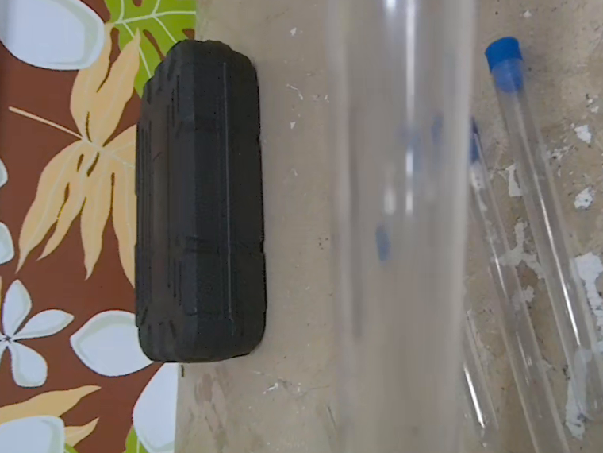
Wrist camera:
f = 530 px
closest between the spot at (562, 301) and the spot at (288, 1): the spot at (562, 301)
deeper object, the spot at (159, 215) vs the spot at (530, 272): the spot at (159, 215)
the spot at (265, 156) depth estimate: 18.3 in
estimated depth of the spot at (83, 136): 23.6 in
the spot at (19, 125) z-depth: 22.4 in
